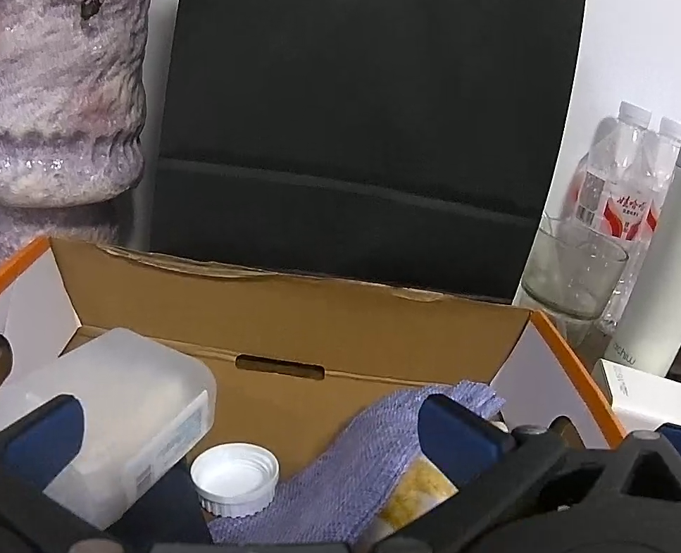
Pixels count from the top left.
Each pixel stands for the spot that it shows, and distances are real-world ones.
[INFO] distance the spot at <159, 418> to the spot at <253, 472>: 6.6 cm
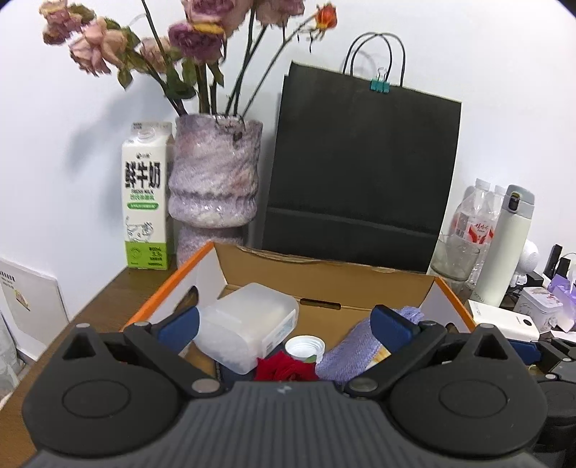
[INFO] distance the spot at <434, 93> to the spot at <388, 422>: 52.8 cm
